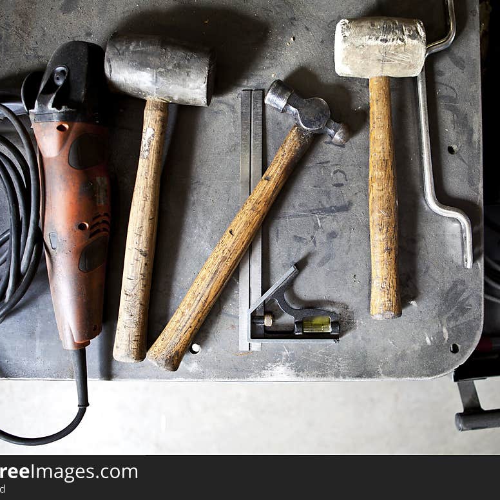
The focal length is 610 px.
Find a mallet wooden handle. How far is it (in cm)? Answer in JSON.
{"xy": [141, 240], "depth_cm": 68.9}
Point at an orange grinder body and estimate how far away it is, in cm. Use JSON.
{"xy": [74, 189], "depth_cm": 67.0}
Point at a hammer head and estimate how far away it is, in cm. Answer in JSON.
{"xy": [160, 69], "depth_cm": 67.5}
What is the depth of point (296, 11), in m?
0.744
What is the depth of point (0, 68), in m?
0.755
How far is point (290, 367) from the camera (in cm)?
72.0
